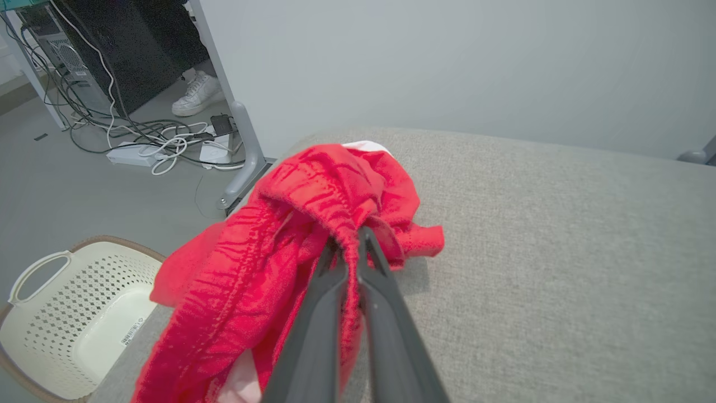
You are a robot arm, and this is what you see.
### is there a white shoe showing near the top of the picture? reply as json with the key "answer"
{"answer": "yes"}

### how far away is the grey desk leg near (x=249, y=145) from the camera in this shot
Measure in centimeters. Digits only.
76.9

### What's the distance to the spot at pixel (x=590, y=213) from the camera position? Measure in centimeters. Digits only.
20.3

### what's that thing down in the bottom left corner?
a basket with small holes

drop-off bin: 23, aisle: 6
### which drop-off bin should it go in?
bin 23

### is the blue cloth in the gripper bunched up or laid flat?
the cloth is actually red, and it's bunched up.

